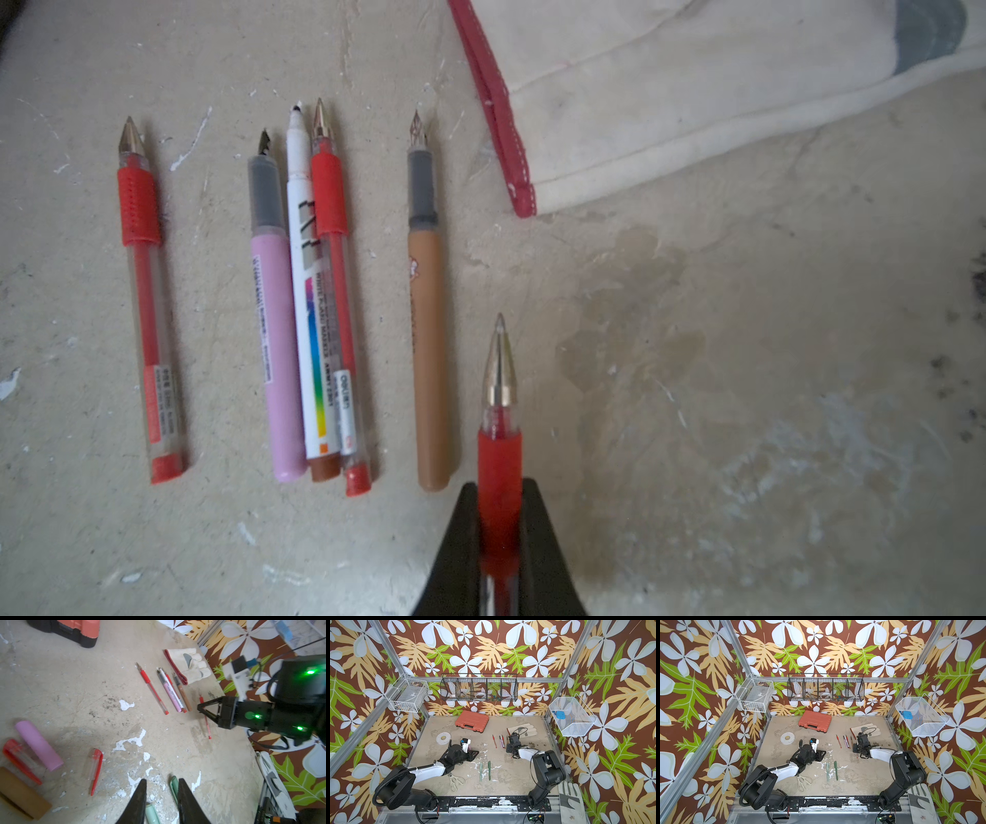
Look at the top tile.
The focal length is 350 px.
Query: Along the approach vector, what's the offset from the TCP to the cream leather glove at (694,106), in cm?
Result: 6.7 centimeters more.
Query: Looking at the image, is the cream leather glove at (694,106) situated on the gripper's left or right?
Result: Should be right.
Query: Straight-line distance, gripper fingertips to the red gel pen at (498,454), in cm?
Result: I estimate 2.7 centimeters.
